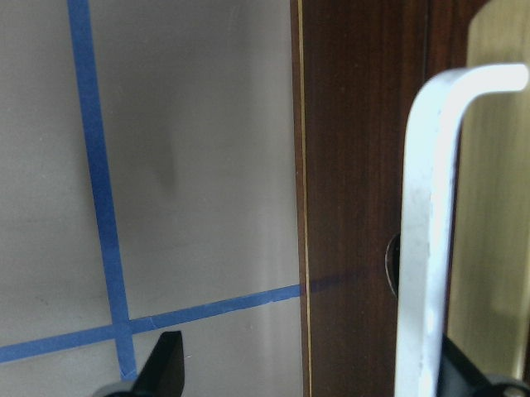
Q: How much must you move, and which ways, to put your fingers on the handle at (440, 103) in centimetres?
A: right by 3.4 centimeters, up by 8.9 centimeters, back by 4.8 centimeters
